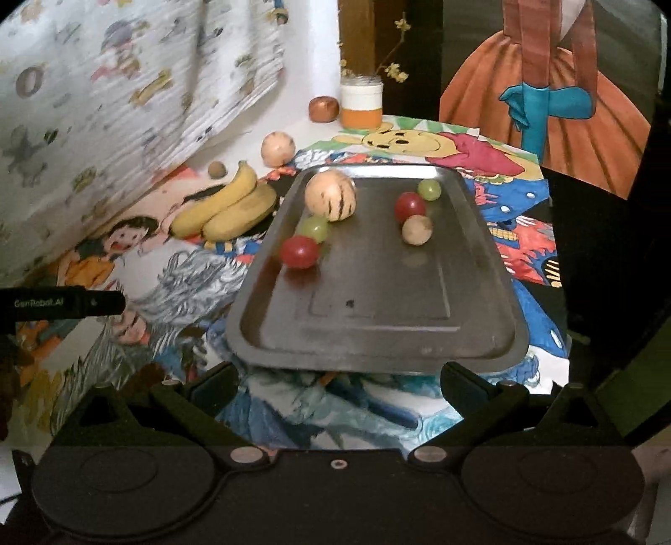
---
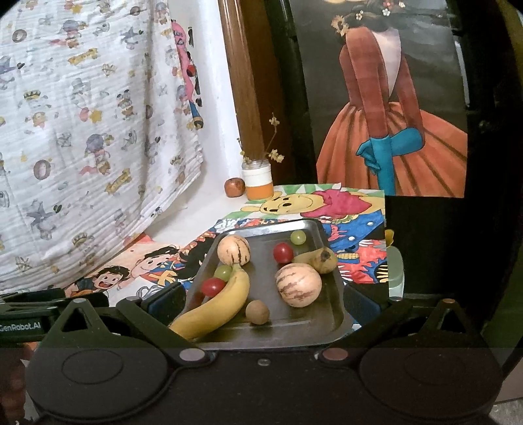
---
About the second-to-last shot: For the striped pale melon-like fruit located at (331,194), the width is 0.05 meters.
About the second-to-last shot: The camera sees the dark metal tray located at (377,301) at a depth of 0.23 meters.
